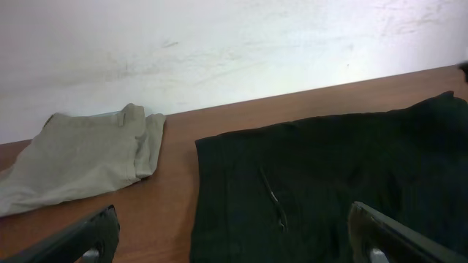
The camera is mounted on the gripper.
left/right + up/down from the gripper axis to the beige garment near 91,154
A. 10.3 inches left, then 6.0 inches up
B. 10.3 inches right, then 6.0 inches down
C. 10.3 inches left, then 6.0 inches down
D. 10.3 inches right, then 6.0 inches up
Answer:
C
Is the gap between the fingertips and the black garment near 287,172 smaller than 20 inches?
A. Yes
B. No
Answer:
A
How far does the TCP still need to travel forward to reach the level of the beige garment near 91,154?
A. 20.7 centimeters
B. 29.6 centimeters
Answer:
B
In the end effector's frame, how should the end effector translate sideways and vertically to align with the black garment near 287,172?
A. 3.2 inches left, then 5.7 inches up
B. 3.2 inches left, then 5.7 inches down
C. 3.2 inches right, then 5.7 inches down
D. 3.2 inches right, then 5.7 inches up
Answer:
C
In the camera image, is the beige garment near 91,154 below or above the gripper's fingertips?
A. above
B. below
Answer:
A
